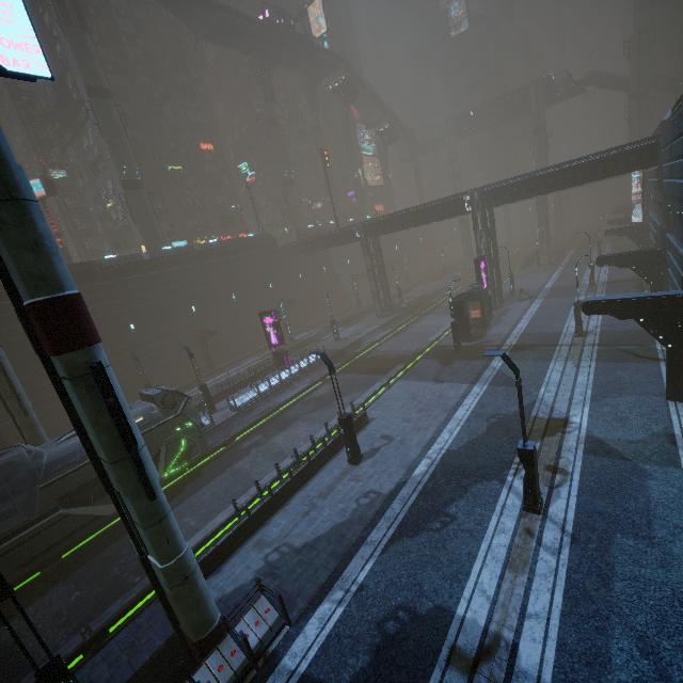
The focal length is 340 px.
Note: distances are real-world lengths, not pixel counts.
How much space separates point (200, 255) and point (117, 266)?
8658 millimetres

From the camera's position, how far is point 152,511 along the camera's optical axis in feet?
26.1

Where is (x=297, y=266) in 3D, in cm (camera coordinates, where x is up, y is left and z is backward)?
(1112, 655, -5047)

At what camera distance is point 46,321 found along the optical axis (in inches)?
258

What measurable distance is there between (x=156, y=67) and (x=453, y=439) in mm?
59934

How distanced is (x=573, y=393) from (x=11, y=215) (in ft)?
71.9

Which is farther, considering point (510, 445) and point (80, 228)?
point (80, 228)

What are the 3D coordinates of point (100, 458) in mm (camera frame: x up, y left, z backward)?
(-2665, 5489, -7789)

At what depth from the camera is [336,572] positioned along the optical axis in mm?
11062

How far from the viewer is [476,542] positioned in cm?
1091

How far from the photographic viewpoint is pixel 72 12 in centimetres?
3378

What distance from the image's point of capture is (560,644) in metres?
7.95

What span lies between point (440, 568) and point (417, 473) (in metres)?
4.45

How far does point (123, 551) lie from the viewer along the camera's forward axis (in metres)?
15.9

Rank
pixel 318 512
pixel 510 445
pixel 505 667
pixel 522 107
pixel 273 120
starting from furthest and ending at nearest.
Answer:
pixel 522 107 → pixel 273 120 → pixel 510 445 → pixel 318 512 → pixel 505 667

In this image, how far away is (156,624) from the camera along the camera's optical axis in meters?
10.8

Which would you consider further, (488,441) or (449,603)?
(488,441)

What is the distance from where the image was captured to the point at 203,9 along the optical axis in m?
38.9

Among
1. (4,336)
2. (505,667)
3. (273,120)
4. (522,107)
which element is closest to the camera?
(505,667)

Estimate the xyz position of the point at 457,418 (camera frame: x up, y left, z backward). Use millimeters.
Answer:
(-4057, -6071, -17906)

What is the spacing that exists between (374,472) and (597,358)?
51.5 feet

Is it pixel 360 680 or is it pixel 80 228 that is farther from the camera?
pixel 80 228

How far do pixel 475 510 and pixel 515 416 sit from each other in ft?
21.5
